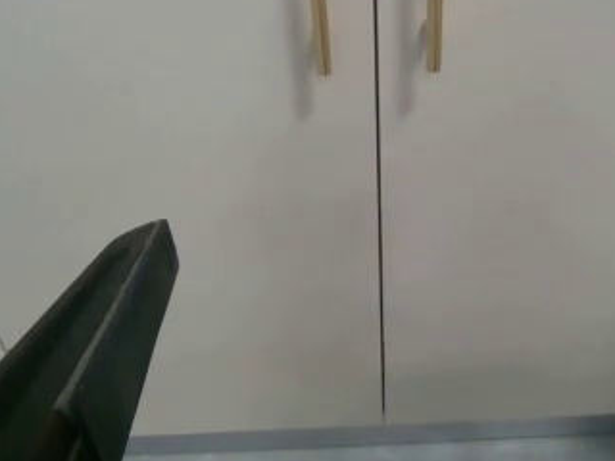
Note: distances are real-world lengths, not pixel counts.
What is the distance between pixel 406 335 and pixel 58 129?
0.38m

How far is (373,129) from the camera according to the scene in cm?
52.1

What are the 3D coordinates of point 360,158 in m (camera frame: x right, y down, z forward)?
(0.046, -0.061, 0.538)

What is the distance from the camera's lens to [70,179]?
1.829 feet

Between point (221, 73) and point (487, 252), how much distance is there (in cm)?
29.2

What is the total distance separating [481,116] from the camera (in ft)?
1.68

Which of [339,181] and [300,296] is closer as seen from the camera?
[339,181]

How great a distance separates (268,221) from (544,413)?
42.6 centimetres

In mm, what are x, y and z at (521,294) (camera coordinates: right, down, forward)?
(219, 66, 621)

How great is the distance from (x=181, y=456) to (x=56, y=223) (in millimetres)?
413

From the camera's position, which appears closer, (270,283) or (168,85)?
(168,85)

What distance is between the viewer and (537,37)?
471 millimetres

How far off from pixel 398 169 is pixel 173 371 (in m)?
0.34

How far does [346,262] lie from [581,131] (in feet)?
0.79

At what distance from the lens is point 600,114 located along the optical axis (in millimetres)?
504

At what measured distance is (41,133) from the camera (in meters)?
0.53

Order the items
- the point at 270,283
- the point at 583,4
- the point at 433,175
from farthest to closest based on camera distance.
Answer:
the point at 270,283 → the point at 433,175 → the point at 583,4

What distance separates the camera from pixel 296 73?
495 mm

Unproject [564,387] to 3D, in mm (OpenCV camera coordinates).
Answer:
(301, 184, 702)

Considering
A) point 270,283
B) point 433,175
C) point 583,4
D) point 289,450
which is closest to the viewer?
point 583,4

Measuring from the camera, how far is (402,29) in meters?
0.47

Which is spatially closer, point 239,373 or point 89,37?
point 89,37

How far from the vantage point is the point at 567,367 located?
682mm
